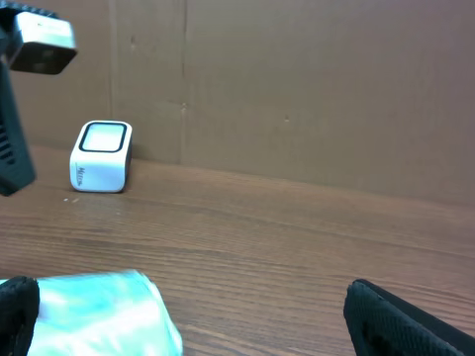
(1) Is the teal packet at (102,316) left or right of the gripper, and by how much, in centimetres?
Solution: left: 8.4 centimetres
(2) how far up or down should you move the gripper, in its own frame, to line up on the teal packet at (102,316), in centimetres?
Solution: down: 16.9 centimetres
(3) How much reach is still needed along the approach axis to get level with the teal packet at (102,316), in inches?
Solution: approx. 5.6 inches
